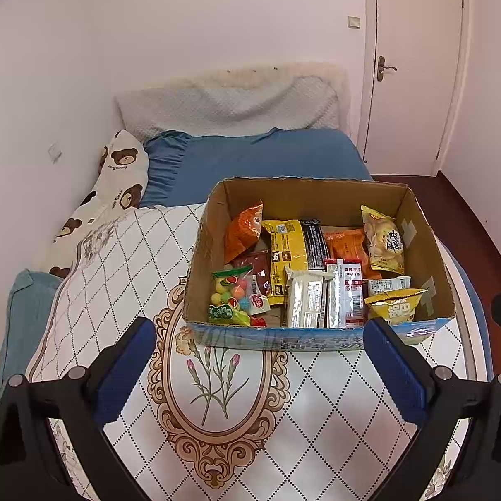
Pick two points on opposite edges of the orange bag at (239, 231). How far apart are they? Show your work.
Physical size ≈ 5.9 cm
Endpoints: (225, 231), (260, 233)
Size in pixels = √((260 - 225)² + (233 - 231)²) = 35 px
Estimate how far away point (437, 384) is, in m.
0.058
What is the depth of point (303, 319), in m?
0.321
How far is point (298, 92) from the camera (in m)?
1.404
